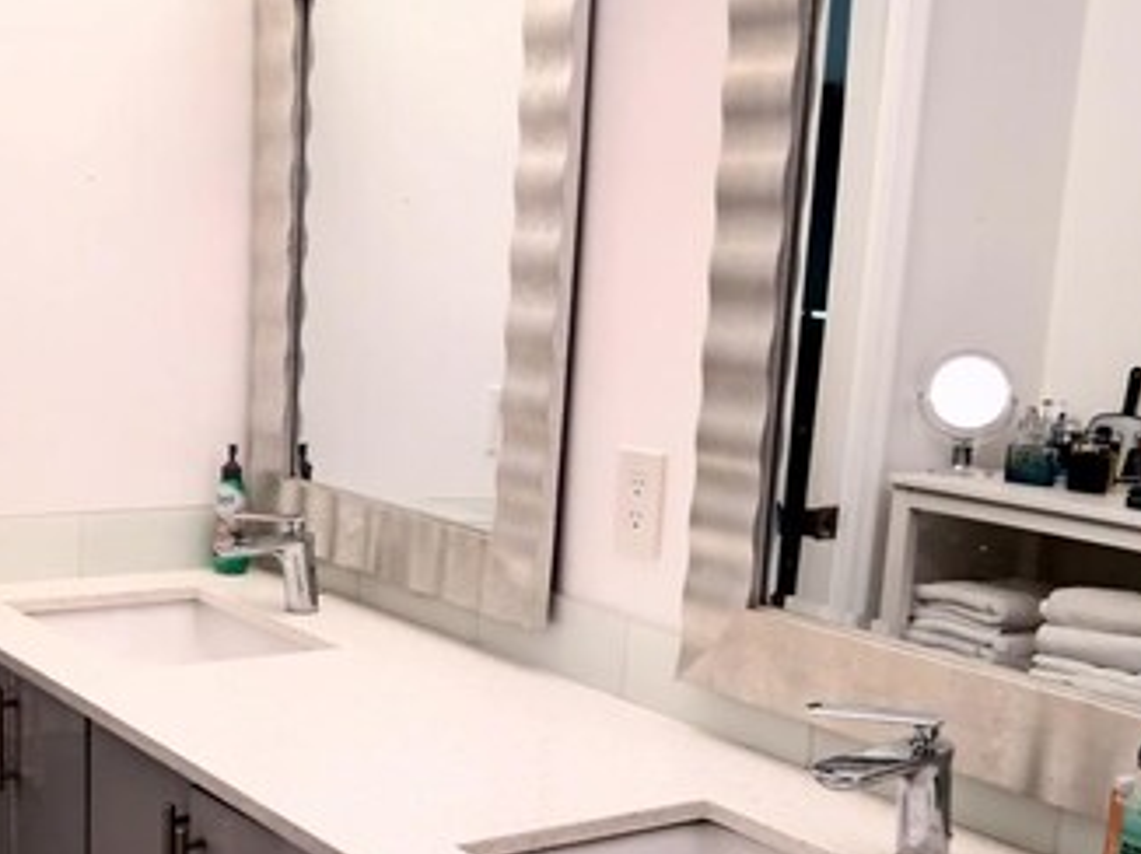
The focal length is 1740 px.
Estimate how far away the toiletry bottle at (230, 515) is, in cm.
268.6
